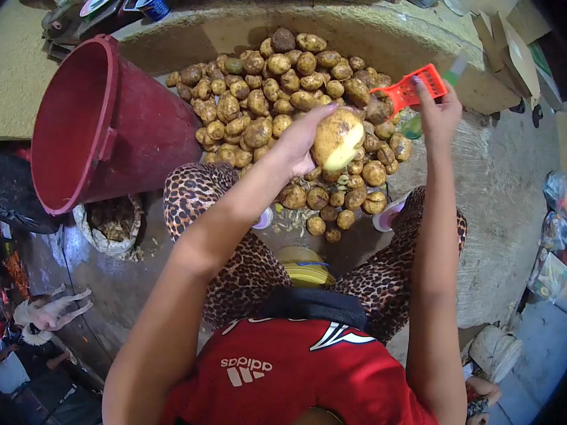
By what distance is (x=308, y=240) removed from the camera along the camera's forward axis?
0.797 meters

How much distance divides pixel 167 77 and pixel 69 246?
114.2 cm

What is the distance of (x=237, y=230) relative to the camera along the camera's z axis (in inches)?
11.81

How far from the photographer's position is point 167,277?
250mm

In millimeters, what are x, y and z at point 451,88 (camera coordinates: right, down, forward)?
(236, -167, 197)

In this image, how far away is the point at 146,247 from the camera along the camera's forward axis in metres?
0.826

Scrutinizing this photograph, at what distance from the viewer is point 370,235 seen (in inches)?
31.07

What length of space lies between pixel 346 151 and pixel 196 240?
0.234 m

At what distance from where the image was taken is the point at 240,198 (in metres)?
0.286

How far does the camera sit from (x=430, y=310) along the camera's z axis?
0.248 m

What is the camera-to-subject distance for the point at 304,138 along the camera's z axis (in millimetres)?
274

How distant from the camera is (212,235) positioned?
0.277 m

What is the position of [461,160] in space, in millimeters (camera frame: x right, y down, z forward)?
(729, -206, 651)

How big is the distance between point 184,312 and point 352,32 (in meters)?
0.739

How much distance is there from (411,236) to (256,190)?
0.296 metres

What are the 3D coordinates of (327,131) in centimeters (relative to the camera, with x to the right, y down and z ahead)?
(5.9, -10.6, 27.3)

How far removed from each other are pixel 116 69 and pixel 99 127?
0.124m

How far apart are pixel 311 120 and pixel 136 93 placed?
1.240 ft
